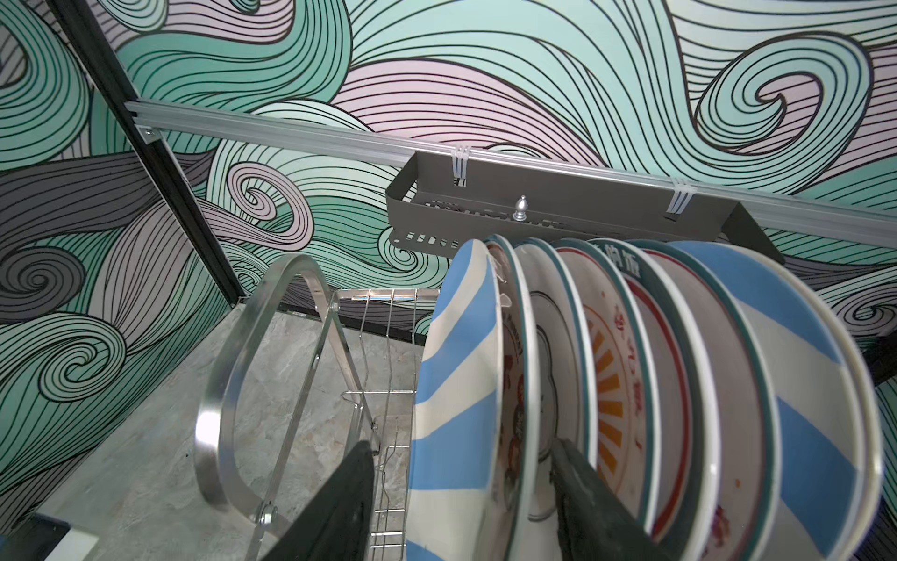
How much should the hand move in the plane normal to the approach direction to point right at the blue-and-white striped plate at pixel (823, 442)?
153 millimetres to the right, 30 millimetres down

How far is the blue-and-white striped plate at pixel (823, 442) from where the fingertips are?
approximately 158 millimetres

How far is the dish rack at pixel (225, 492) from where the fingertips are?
approximately 143 millimetres

